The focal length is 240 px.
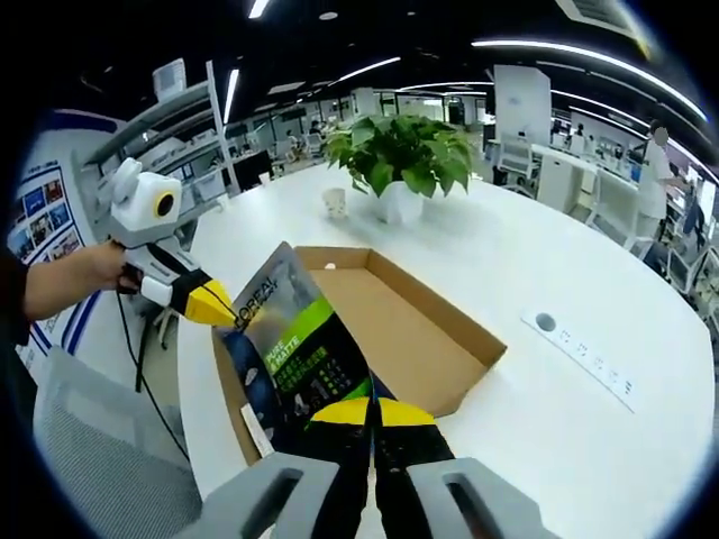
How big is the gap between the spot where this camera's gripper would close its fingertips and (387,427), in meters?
0.052

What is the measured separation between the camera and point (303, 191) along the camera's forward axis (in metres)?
1.008

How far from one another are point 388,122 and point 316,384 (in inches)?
18.79

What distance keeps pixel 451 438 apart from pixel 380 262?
1.001ft

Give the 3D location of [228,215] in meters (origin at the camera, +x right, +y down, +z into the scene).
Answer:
(-0.709, -0.365, 0.978)

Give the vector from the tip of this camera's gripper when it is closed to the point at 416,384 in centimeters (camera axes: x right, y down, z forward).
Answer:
(3.3, 4.1, 9.4)

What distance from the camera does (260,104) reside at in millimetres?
4190

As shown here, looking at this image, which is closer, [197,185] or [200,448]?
[200,448]

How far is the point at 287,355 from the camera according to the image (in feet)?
0.516

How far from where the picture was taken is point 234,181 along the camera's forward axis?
1.615 meters

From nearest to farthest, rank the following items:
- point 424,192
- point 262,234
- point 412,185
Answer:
point 412,185 < point 424,192 < point 262,234

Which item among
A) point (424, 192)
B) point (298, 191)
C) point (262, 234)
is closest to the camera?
point (424, 192)

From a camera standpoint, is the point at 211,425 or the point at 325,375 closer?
the point at 325,375

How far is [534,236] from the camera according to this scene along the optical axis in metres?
0.524

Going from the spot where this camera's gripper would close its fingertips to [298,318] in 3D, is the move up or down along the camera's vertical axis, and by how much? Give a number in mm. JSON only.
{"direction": "up", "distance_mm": 35}

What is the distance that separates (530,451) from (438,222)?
0.566 m

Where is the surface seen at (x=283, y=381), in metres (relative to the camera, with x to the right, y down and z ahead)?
(-0.064, 0.067, 0.154)

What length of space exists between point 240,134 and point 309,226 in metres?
6.177

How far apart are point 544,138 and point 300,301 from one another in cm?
559.3

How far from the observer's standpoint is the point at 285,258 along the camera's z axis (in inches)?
6.94

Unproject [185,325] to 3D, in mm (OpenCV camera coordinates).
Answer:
(-434, 85, 424)

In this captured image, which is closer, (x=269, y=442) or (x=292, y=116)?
(x=269, y=442)

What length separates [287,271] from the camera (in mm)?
173

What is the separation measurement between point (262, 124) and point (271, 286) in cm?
669.9

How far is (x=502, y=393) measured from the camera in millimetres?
256

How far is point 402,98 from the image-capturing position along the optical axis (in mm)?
4596

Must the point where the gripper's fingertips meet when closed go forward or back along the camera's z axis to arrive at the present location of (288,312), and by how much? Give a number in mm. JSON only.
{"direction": "forward", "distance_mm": 36}
